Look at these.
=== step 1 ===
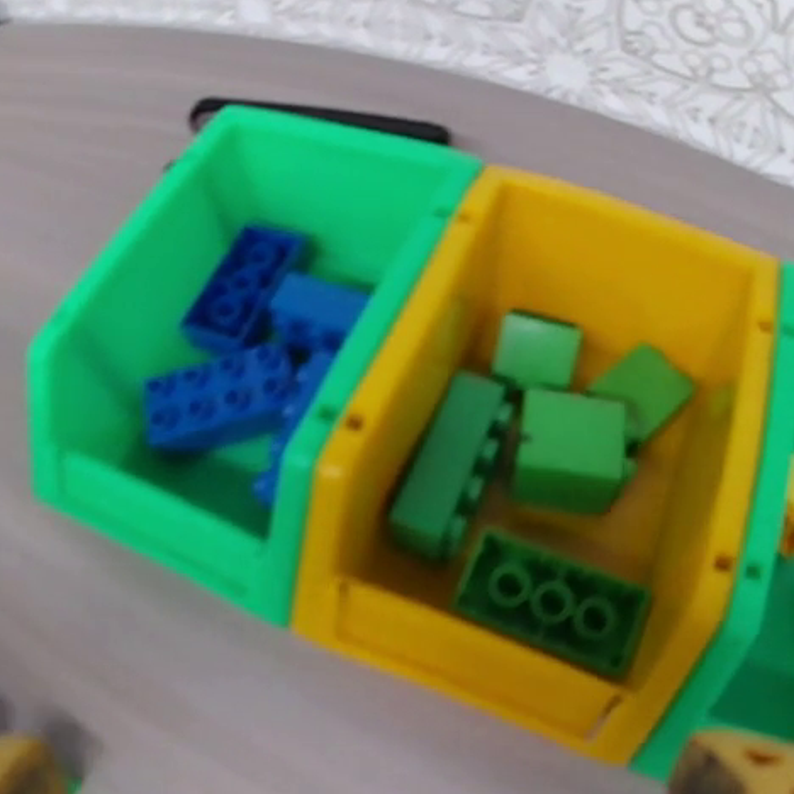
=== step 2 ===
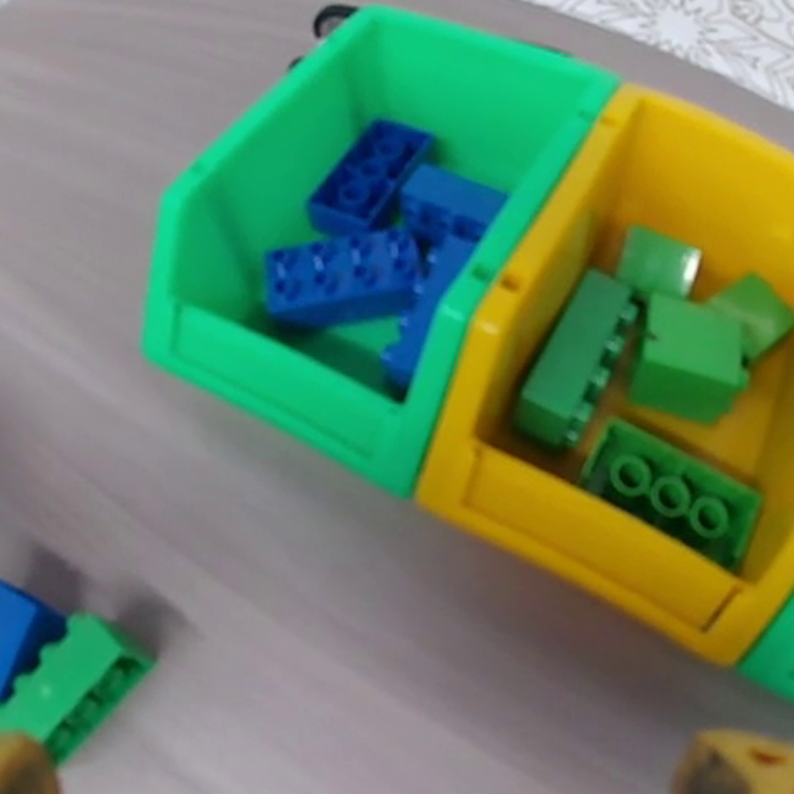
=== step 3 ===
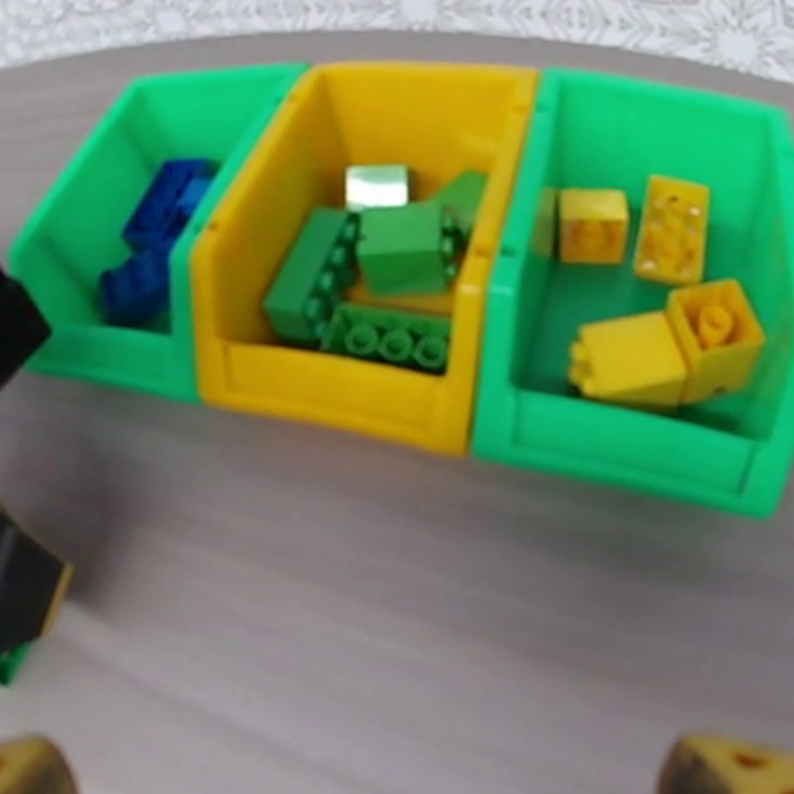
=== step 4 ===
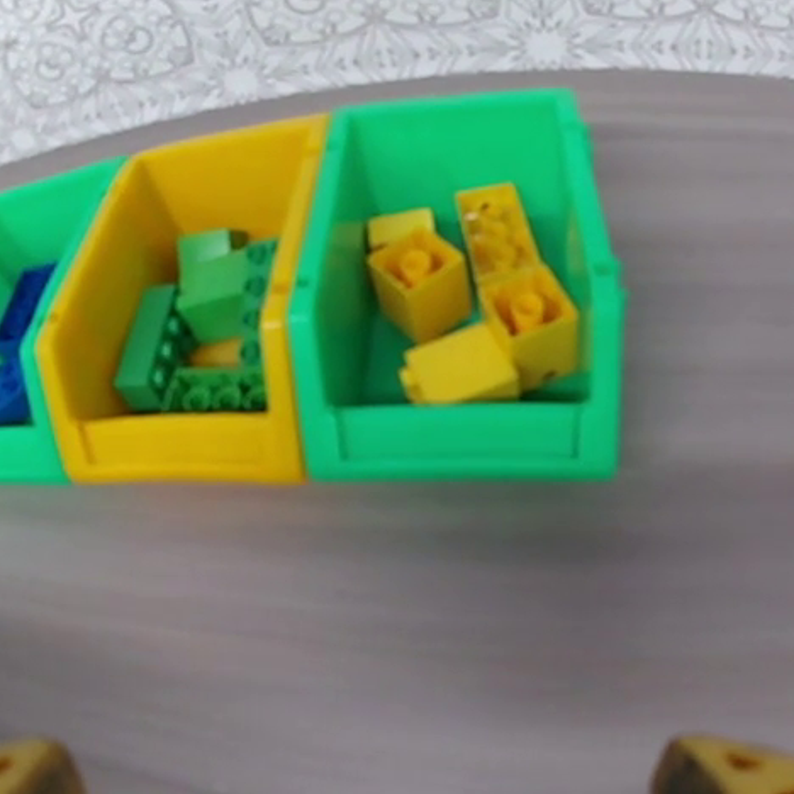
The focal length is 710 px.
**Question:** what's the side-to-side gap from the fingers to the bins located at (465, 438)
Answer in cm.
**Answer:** Right 3.2 cm.

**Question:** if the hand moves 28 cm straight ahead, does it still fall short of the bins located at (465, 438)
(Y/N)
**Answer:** N.

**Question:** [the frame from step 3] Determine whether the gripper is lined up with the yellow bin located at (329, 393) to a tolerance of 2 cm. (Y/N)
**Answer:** N.

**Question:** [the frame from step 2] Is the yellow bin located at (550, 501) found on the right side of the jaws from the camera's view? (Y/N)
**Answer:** Y.

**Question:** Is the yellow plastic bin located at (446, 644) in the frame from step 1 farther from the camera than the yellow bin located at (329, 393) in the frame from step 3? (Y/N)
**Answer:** N.

